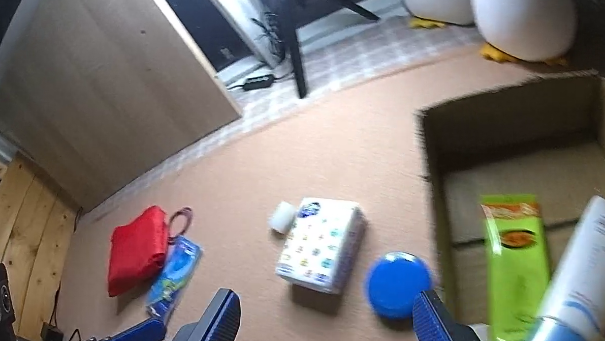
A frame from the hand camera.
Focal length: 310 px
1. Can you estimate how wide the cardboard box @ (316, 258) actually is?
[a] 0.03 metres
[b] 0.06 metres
b
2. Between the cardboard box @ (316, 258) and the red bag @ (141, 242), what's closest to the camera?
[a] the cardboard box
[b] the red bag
a
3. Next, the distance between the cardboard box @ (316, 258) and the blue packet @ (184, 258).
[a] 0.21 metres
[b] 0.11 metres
a
